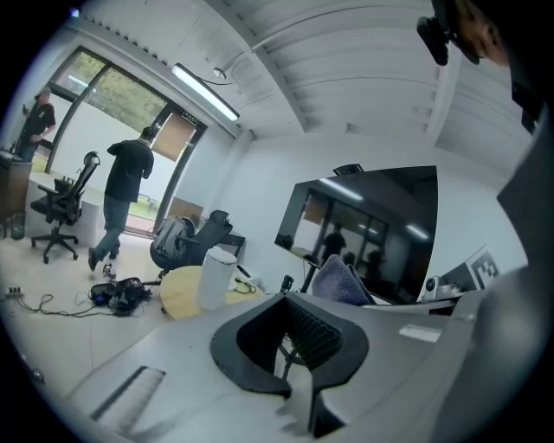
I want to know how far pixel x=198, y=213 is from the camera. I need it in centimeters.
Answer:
About 223 centimetres.
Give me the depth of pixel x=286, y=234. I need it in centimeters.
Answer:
About 124 centimetres.
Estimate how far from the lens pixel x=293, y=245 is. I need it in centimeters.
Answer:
About 112 centimetres.
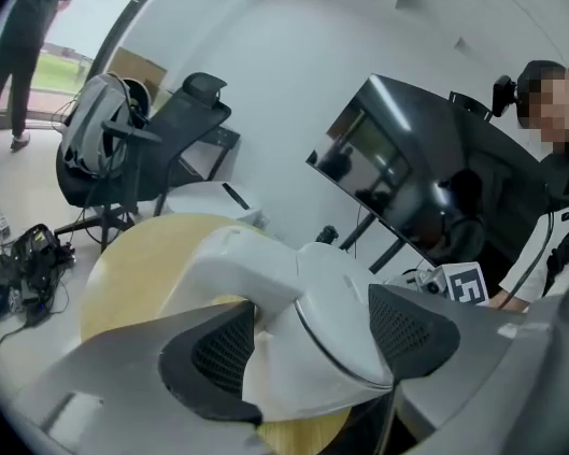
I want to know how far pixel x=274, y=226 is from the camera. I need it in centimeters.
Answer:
About 128 centimetres.
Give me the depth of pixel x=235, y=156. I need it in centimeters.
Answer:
About 126 centimetres.
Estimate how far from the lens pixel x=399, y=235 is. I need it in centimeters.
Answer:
About 60 centimetres.
